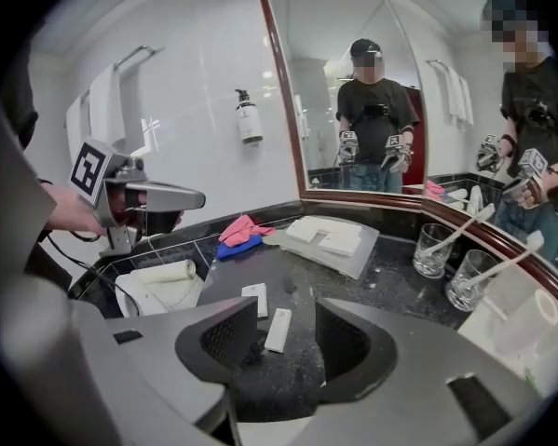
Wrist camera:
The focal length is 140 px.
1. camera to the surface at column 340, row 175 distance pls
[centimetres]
38.9
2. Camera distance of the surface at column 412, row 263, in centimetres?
24.4
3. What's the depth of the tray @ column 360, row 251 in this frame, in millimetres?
287
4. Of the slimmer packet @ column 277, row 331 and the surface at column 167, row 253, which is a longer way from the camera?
surface at column 167, row 253
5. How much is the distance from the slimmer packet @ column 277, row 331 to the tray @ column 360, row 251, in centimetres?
23.8
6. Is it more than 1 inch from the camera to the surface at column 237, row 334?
yes
